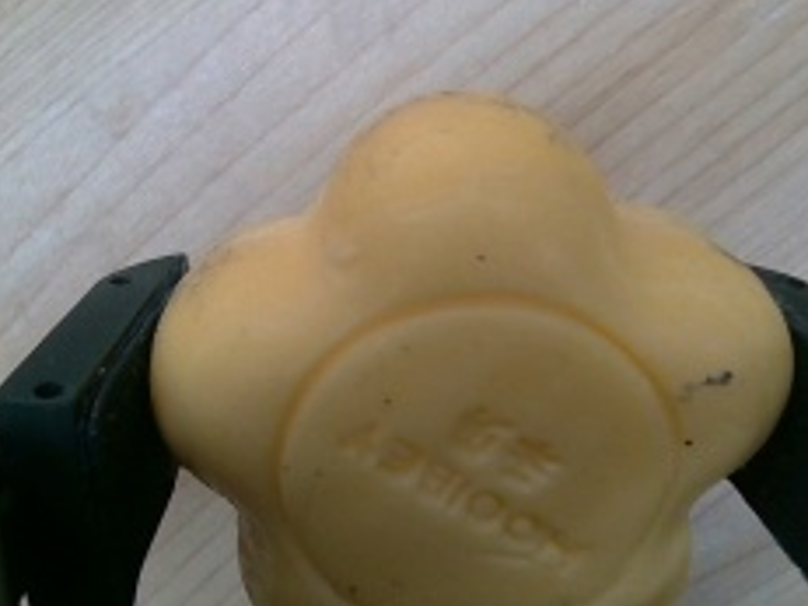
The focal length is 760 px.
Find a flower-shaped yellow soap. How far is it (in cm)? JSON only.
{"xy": [473, 359], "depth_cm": 5.7}
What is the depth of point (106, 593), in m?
0.069
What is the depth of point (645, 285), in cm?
6.1
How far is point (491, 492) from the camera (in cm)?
6.1
